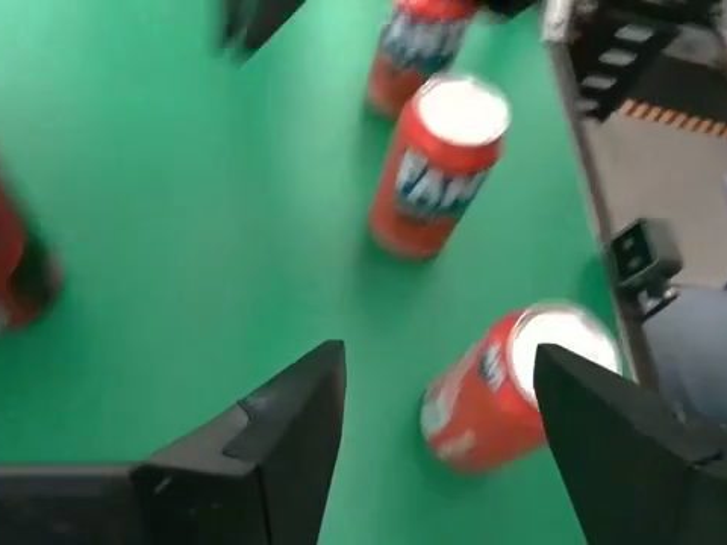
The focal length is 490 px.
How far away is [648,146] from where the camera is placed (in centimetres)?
180.6

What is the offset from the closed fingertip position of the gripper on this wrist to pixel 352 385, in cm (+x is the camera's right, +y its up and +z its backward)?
(-2.4, -5.1, -20.3)

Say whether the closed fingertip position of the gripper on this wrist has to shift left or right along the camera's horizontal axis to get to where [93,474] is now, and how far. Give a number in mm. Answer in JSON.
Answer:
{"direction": "left", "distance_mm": 37}

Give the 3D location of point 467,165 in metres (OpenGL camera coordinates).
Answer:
(0.060, 0.061, -0.279)

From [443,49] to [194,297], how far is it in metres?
0.257

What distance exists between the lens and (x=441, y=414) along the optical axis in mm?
272

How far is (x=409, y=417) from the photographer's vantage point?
0.309 metres

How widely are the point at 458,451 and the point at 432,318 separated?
10.2cm

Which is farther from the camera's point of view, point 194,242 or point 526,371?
point 194,242

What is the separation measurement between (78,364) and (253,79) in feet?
0.866

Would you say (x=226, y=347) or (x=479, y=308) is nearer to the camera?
(x=226, y=347)

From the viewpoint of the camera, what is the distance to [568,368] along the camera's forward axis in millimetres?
86

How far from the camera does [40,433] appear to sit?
26.7cm

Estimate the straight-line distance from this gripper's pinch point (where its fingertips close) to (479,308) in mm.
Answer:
260

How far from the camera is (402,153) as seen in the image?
0.963 ft

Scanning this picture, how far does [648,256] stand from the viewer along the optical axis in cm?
36.3

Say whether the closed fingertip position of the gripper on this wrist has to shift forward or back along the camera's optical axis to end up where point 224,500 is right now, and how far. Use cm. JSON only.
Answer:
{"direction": "back", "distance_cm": 6.3}

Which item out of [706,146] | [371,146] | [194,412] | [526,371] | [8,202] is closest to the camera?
[526,371]

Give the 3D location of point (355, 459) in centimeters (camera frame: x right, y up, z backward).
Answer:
(-0.5, -11.1, -29.0)

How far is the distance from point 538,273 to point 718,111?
2.220m

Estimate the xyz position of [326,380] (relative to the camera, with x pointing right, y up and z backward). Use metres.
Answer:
(-0.006, -0.019, -0.085)

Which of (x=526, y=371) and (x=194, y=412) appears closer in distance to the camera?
(x=526, y=371)

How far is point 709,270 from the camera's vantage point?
5.095ft

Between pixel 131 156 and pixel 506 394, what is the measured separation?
0.306m

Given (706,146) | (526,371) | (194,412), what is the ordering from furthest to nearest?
1. (706,146)
2. (194,412)
3. (526,371)

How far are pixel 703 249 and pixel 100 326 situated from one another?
1.857m

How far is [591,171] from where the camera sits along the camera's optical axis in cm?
45.9
